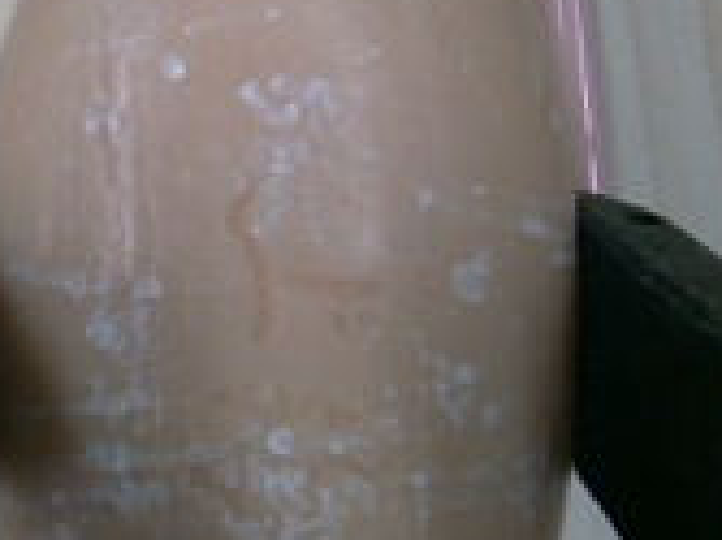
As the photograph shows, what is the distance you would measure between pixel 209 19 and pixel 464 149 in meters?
0.021

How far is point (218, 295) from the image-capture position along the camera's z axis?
0.222 ft

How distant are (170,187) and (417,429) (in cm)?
2.5

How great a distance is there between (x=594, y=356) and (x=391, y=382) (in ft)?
0.084

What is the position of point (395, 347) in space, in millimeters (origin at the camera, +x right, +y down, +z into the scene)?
(2, 5, 70)

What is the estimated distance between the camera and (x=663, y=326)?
0.080 metres

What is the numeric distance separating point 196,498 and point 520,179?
1.37 inches

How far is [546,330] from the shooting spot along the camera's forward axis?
8.2cm

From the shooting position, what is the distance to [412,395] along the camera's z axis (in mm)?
71

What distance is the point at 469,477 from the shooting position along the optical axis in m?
0.074

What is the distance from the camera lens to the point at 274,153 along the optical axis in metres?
0.068

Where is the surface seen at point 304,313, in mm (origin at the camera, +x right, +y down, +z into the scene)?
(-4, 3, 68)

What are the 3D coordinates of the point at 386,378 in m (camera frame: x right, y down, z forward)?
(0.002, 0.008, 0.070)

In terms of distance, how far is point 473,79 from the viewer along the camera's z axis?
0.241 ft

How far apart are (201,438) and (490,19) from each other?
3.9 cm

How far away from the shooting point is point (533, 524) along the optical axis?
8.3 centimetres

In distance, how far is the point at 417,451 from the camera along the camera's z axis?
7.1 cm

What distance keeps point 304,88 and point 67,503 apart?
0.119 feet
